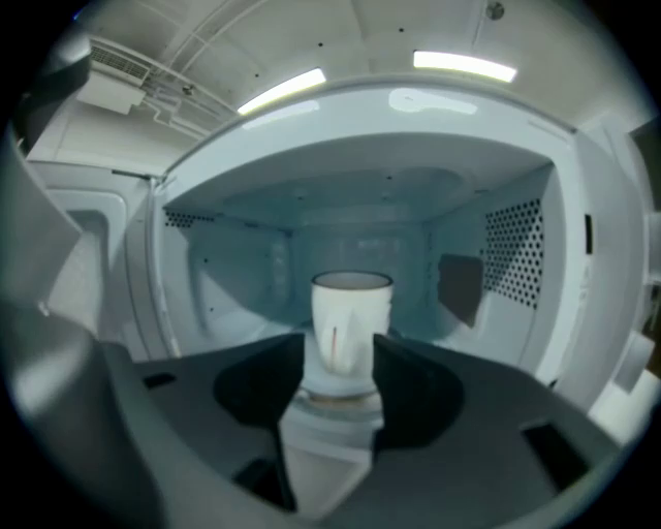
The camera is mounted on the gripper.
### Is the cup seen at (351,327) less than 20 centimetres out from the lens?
Yes.

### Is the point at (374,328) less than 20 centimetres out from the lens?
Yes.

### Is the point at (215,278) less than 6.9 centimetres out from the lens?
No.

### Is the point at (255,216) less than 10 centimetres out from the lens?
No.

